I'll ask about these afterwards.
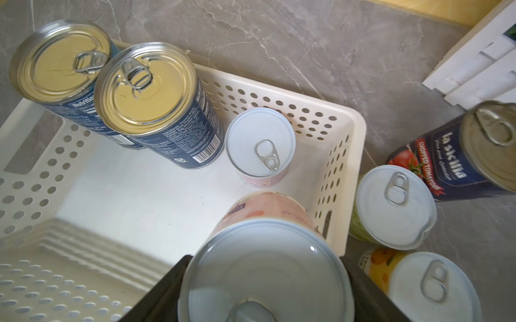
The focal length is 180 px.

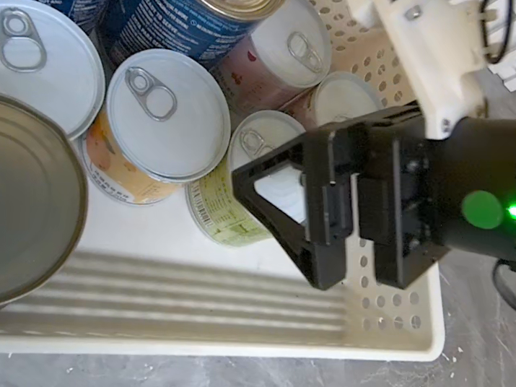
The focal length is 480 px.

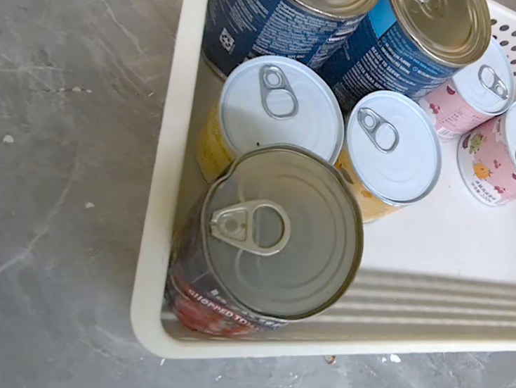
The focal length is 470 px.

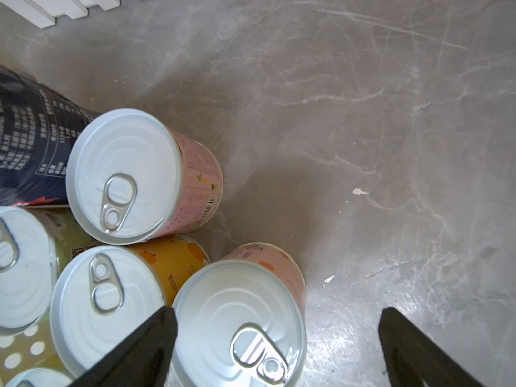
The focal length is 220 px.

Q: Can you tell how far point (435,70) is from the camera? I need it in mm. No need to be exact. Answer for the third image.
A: 277 mm
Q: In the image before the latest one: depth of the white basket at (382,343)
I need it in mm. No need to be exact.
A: 241 mm
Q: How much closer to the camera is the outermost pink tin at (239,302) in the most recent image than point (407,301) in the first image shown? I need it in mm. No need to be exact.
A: 38 mm
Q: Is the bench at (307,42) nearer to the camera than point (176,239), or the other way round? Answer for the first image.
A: Point (176,239)
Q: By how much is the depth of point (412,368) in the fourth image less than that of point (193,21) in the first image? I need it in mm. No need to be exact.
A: 253 mm
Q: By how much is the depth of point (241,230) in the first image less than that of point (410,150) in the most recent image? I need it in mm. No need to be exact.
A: 81 mm
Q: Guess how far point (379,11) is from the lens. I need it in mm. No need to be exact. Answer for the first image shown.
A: 327 mm
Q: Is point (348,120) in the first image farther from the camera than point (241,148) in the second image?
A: No
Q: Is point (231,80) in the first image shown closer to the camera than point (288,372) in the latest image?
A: No
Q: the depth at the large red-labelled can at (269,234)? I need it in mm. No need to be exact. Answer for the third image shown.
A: 213 mm
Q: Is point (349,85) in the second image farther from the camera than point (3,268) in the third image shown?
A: Yes
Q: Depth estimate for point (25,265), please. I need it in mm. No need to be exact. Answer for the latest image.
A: 146 mm
